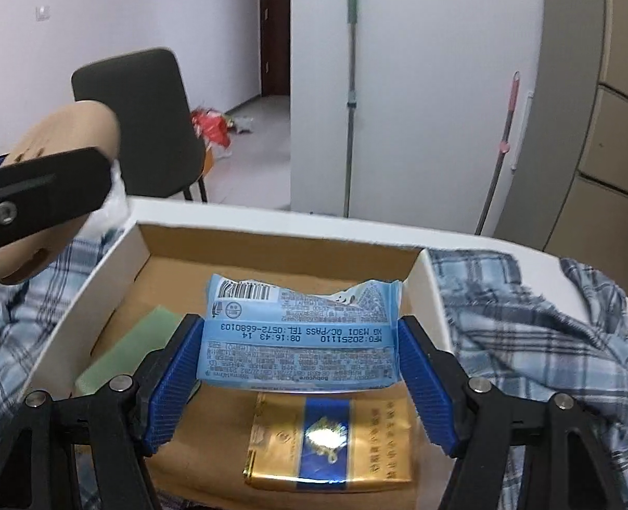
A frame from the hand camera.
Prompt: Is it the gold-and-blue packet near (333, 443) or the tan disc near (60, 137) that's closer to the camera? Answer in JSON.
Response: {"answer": "tan disc"}

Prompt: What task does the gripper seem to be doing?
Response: Moving a packet into or out of a box

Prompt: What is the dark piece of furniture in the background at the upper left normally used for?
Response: Sitting on

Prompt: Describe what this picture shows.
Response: A black gripper with blue pads holds a light blue packet above an open box containing a gold-and-blue packet and a pale green item, with plaid cloth on the white table around it and a dark chair behind.

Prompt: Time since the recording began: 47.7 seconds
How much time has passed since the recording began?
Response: 47.7 seconds have passed since the recording began.

